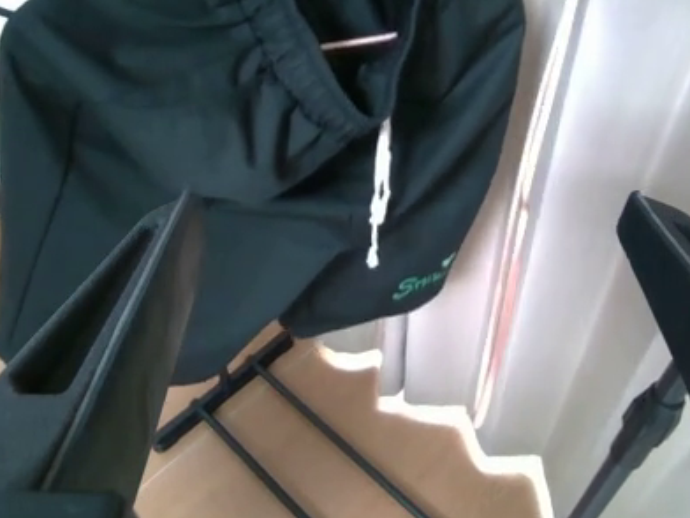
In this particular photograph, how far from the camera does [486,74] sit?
575 millimetres

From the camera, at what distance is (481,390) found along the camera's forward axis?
1.125 metres

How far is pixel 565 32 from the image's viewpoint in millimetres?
594

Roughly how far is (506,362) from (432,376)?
0.899ft

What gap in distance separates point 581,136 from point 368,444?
915 mm

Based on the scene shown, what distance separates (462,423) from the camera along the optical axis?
132.3 centimetres

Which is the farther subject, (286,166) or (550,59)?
(550,59)

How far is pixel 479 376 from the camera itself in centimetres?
110.8

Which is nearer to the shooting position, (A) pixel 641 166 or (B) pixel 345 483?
(A) pixel 641 166

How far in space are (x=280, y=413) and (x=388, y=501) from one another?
0.330 meters

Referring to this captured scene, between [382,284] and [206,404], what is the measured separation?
0.837 meters

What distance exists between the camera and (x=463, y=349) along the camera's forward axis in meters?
1.149

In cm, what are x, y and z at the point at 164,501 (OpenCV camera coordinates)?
(-38.9, 52.4, 125.8)

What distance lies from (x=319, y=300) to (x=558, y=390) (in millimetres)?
566

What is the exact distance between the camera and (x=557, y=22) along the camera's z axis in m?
0.626

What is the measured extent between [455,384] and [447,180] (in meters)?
0.710

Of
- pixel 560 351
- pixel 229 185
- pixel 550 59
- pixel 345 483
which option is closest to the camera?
pixel 229 185

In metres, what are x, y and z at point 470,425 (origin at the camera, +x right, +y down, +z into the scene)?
(0.279, 0.366, 1.249)

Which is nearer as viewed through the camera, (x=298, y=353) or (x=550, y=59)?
(x=550, y=59)

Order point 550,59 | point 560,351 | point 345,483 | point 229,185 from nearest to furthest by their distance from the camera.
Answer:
point 229,185 < point 550,59 < point 560,351 < point 345,483

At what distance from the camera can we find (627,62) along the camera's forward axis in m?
0.580

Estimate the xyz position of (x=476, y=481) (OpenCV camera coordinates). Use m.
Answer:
(0.294, 0.497, 1.266)

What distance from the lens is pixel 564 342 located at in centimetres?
93.5
